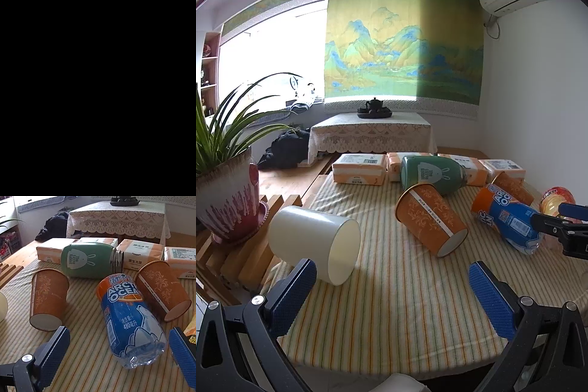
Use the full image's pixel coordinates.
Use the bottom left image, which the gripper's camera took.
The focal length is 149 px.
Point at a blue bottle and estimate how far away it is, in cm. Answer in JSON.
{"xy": [130, 323], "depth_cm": 15.3}
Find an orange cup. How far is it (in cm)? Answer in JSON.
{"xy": [48, 299], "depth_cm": 19.8}
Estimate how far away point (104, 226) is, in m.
1.003
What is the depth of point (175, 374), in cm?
16.3
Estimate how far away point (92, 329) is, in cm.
22.4
